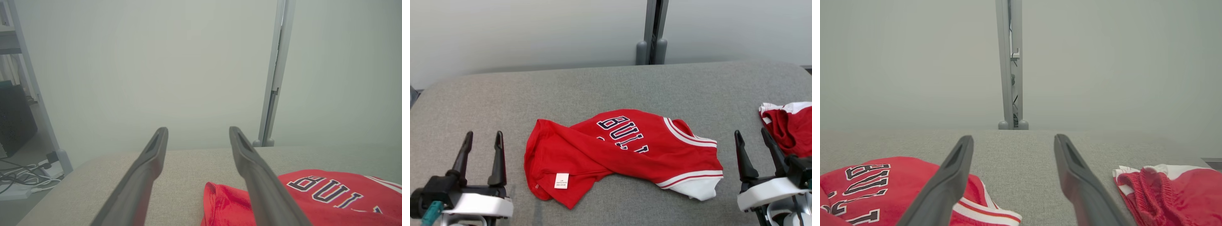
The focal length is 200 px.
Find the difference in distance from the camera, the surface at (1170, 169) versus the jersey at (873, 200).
Approximately 8.3 cm.

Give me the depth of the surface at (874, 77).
Approximately 68.6 cm.

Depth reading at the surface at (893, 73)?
Approximately 68.1 cm.

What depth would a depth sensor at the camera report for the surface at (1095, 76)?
Approximately 68.4 cm.

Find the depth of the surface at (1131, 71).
Approximately 67.4 cm.

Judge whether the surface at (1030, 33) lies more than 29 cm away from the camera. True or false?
True.

